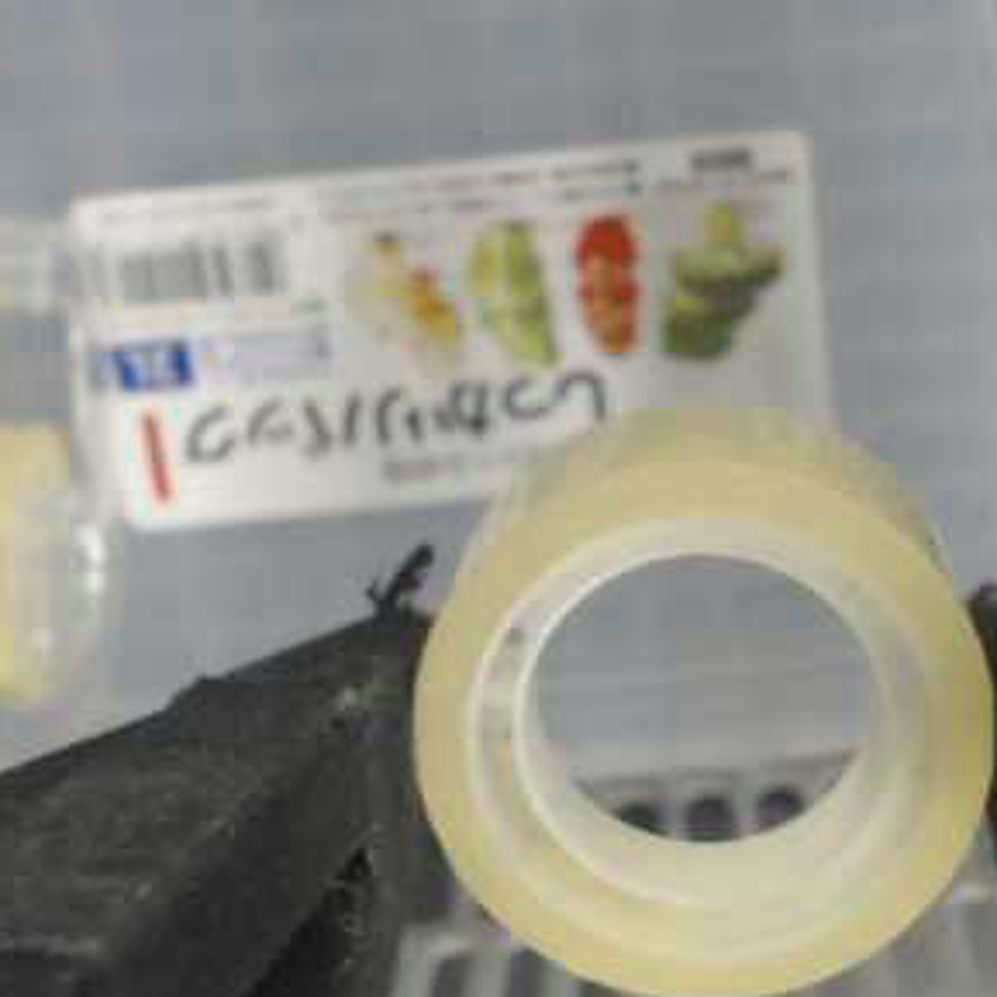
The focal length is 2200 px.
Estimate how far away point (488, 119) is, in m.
0.338
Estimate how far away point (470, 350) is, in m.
0.347
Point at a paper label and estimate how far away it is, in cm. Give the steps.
Pixel: (360, 339)
Opposite edges: (434, 167), (467, 496)
Size in pixels = sqrt((467 - 434)^2 + (496 - 167)^2) = 331 px
Actual size: about 5.2 cm
Depth = focal length * actual size / size in pixels = 2200 * 5.2 / 331 = 34.6 cm
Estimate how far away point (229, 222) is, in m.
0.341
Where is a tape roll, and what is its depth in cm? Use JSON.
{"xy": [767, 915], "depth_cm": 16.6}
